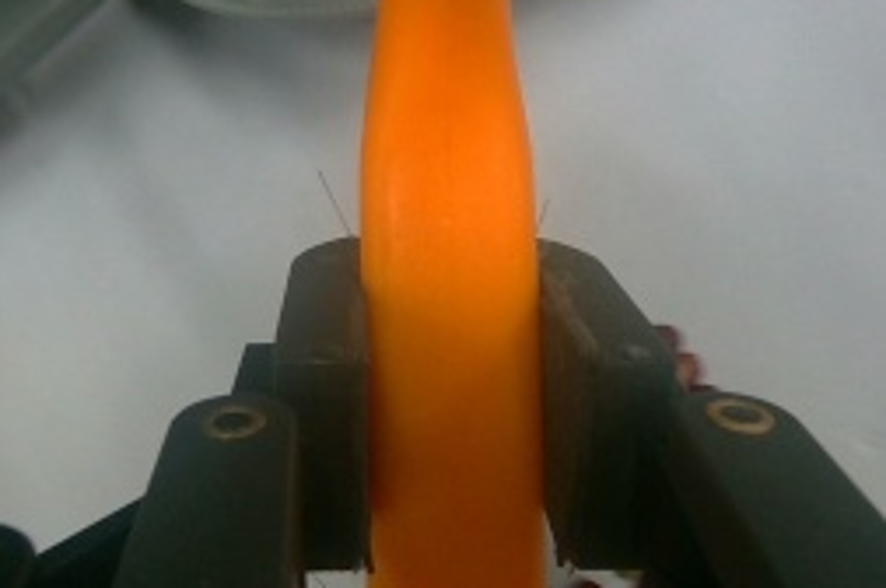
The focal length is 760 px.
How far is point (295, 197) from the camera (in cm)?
20.9
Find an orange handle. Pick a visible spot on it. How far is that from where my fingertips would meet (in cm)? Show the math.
Where the fingertips would meet: at (444, 355), depth ≈ 11.2 cm
Orange handle: at (450, 180), depth ≈ 7.7 cm
Ahead = object depth − fingertip depth = 7.7 − 11.2 = -3.5 cm
Right of the fingertips ≈ -0.2 cm
Down from the fingertips ≈ -2.0 cm
Total distance = √(ahead² + right² + down²) = √((-3.5)² + (-0.2)² + (-2.0)²) = 4.0 cm
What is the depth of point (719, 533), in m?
0.061
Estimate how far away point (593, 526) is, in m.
0.076
